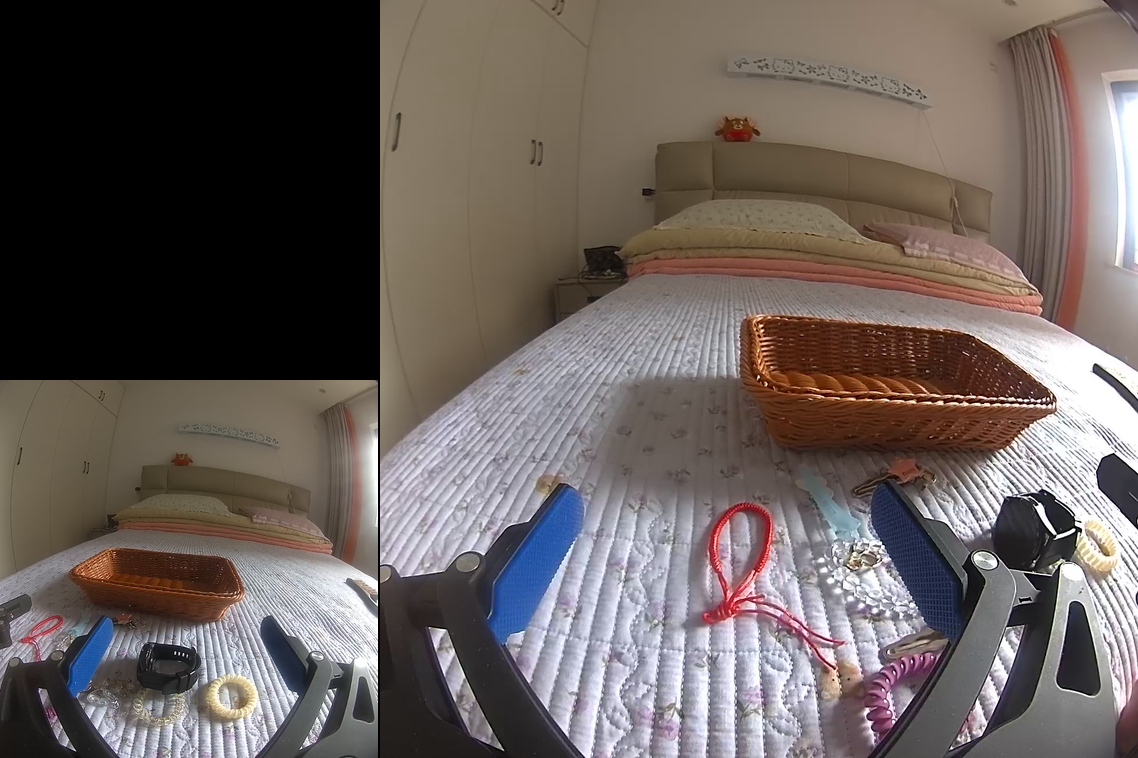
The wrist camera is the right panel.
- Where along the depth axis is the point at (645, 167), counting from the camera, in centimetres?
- 161 cm
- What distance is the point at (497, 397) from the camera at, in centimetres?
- 29 cm
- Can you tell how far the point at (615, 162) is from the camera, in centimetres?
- 158 cm
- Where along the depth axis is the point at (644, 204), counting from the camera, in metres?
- 1.69 m
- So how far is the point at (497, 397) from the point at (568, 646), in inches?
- 11 in
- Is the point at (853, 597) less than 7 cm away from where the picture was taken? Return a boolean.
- false
